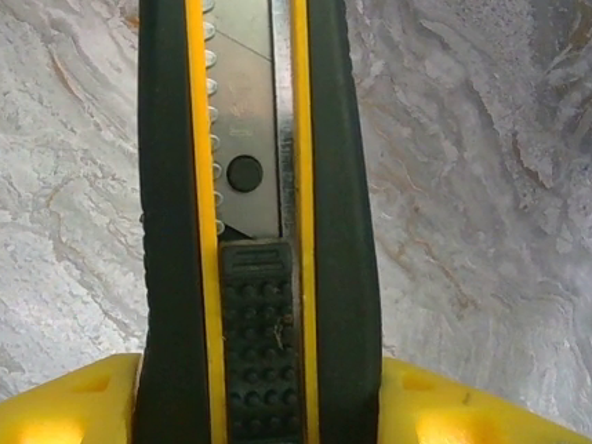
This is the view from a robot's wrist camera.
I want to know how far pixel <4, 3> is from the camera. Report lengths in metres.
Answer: 0.21 m
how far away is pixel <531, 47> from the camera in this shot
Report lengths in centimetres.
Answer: 29 cm
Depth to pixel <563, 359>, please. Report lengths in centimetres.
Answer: 34 cm
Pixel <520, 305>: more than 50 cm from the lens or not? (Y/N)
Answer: N
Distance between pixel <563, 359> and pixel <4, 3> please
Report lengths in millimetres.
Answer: 356 mm
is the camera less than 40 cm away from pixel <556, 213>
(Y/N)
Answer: Y
